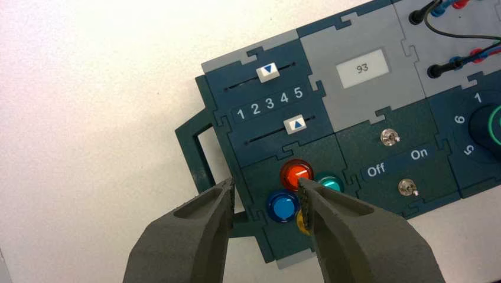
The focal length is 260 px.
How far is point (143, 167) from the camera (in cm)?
33.1
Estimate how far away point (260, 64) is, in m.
0.245
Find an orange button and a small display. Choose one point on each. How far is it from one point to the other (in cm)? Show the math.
Orange button: at (293, 172), depth ≈ 23.9 cm
Small display: at (362, 69), depth ≈ 24.7 cm
Gap across the image ≈ 12.1 cm
Depth gap = 24.7 - 23.9 = 0.8 cm
Distance = √(gap across the image² + depth gap²) = √(12.1² + 0.8²) = 12.1 cm
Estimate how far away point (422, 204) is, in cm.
25.2
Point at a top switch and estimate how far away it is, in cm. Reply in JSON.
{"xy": [389, 137], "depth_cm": 24.8}
